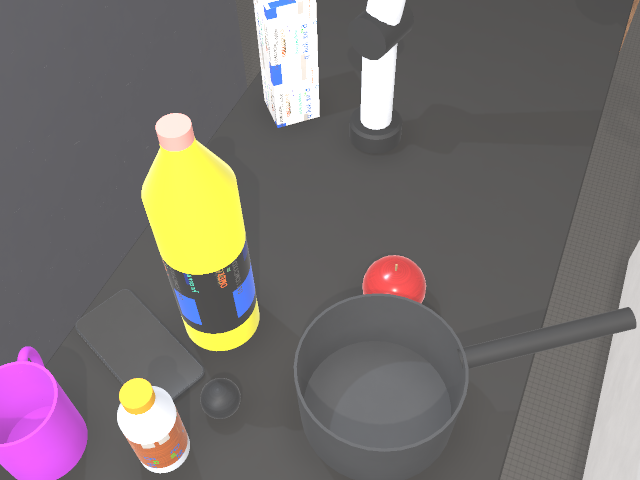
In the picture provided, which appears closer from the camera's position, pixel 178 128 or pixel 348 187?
pixel 178 128

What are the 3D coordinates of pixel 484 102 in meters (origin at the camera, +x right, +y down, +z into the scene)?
(0.244, -0.204, 1.059)

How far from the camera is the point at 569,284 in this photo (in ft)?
5.589

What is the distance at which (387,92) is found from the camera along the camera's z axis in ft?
3.056

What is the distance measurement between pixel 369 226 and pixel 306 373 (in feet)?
0.777

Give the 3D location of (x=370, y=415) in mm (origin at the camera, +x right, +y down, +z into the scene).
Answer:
(54, 187, 762)

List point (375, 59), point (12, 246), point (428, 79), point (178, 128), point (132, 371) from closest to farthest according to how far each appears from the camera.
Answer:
point (178, 128) → point (132, 371) → point (375, 59) → point (428, 79) → point (12, 246)

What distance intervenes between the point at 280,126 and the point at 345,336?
37.2 centimetres

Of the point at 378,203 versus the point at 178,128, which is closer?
the point at 178,128

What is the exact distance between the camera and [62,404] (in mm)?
690

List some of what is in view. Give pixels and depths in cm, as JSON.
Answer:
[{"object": "mug", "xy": [28, 412], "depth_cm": 77.1}, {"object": "bottle", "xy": [201, 237], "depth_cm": 64.9}]

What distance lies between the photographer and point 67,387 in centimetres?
79.4

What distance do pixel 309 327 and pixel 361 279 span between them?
0.543ft

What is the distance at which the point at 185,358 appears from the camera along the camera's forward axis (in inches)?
31.63

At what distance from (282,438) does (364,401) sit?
96mm

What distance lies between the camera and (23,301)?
48.89 inches

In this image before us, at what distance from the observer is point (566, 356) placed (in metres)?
1.589

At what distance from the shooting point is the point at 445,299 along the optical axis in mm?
852
